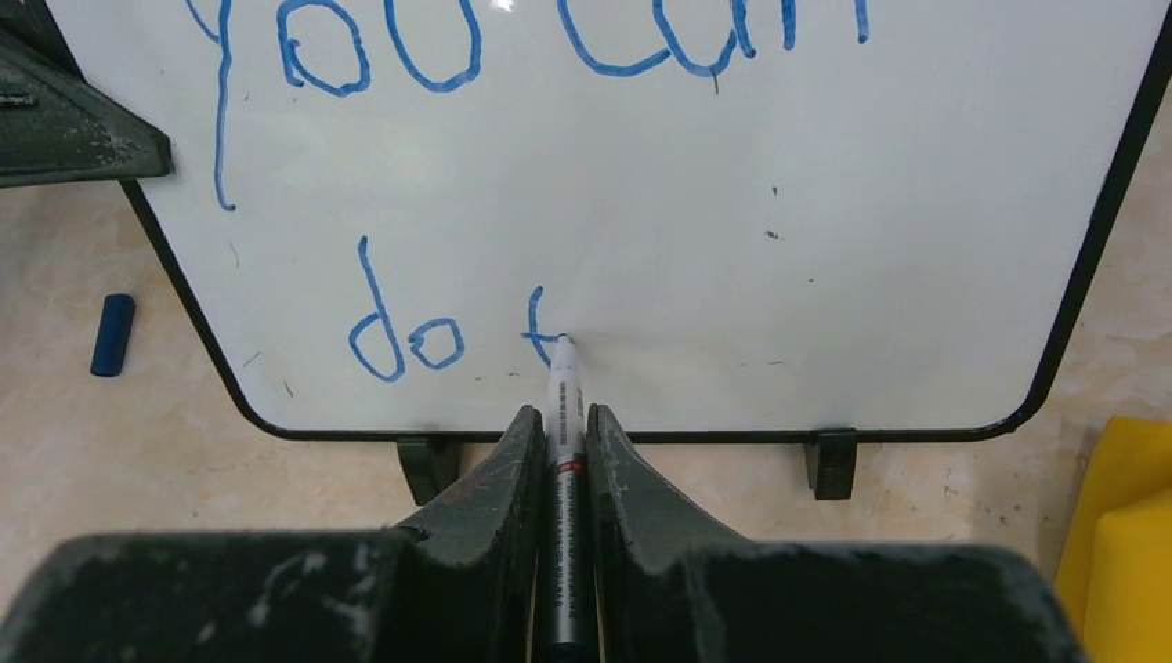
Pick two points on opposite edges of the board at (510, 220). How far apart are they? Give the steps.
Physical span ≈ 30.6 cm
Edge pixels: (144, 220), (1111, 220)
Span in pixels = 1111 - 144 = 967 px
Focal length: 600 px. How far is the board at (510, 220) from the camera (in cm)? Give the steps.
Depth = focal length * physical span / span in pixels = 600 * 30.6 / 967 = 19.0 cm
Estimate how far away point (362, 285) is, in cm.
20.9
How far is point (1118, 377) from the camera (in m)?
0.24
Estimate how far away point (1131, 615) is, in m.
0.17
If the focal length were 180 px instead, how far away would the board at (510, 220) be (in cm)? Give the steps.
Depth = focal length * physical span / span in pixels = 180 * 30.6 / 967 = 5.7 cm
